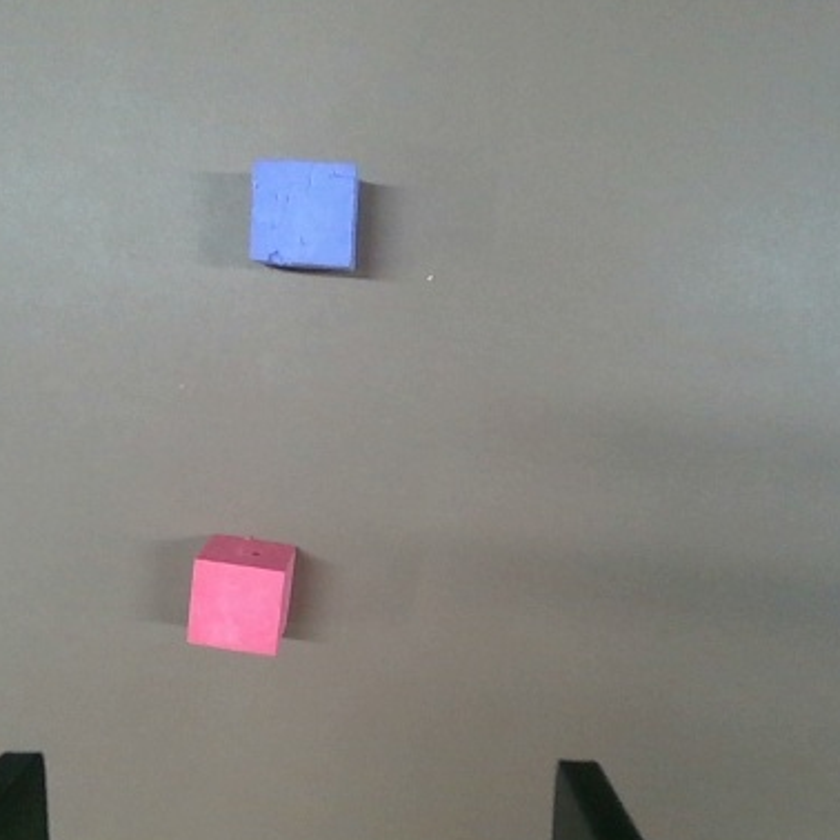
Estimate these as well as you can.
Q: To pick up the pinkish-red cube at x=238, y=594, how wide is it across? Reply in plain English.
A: Maybe 6.6 centimetres.
